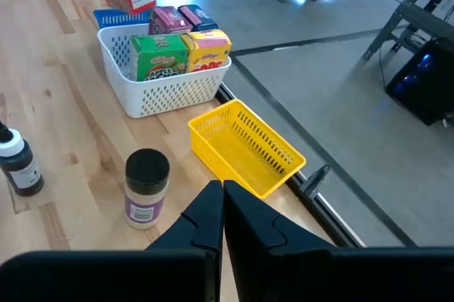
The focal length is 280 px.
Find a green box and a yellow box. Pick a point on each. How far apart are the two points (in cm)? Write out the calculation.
Green box: pixel (159, 52), depth ≈ 37.8 cm
Yellow box: pixel (208, 43), depth ≈ 41.1 cm
Difference across the image ≈ 7.2 cm
Depth difference = 41.1 − 37.8 = 3.3 cm
Straight-line distance = √(difference across the image² + depth difference²) = √(7.2² + 3.3²) = 7.9 cm
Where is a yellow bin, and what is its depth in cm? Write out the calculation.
Pixel: (249, 157)
Edges: (202, 114), (280, 184)
Size in pixels = √((280 − 202)² + (184 − 114)²) = 105 px
Actual size ≈ 16.1 cm
Distance from the camera = focal length × actual size ÷ size in pixels = 280 × 16.1 ÷ 105 = 42.9 cm
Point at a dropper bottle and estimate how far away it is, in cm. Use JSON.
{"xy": [12, 152], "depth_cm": 28.0}
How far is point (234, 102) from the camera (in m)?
0.45
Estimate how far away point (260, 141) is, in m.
0.45
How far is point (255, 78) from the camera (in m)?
2.08
